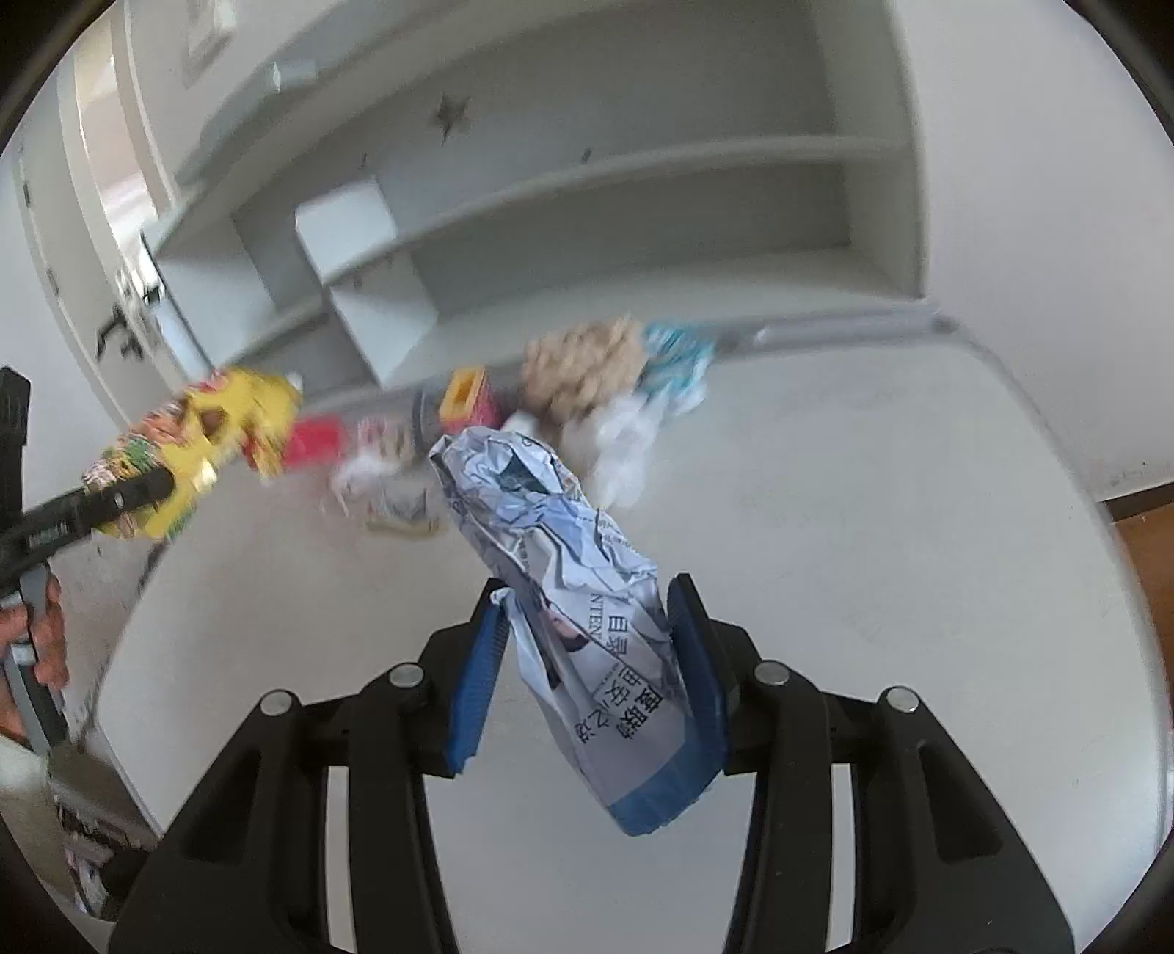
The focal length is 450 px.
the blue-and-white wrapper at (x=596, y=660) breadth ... 3.7cm.
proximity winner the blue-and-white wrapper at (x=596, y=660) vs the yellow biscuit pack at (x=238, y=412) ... The blue-and-white wrapper.
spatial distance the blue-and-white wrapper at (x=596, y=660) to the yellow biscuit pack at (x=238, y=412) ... 23.8cm.
